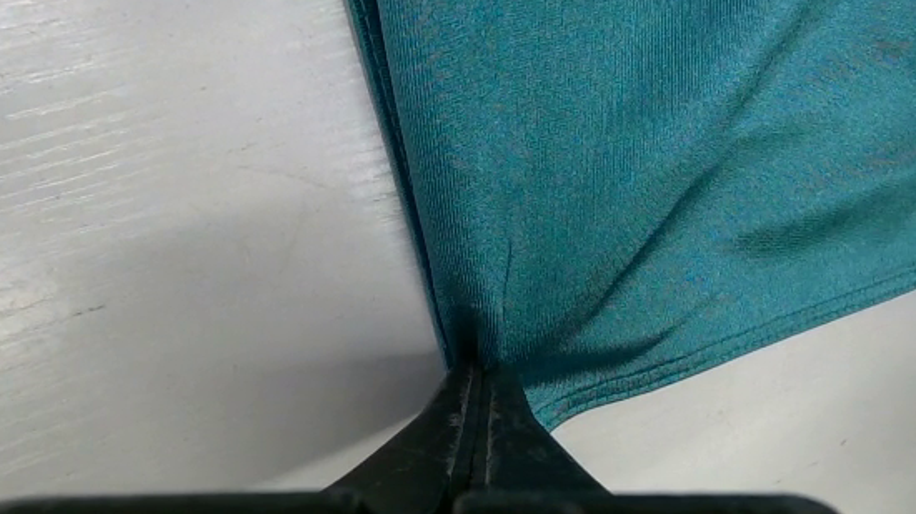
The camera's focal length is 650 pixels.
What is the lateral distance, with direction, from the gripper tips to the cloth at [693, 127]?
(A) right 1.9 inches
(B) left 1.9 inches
(A)
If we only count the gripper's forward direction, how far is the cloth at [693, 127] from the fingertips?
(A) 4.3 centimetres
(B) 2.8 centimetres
(A)
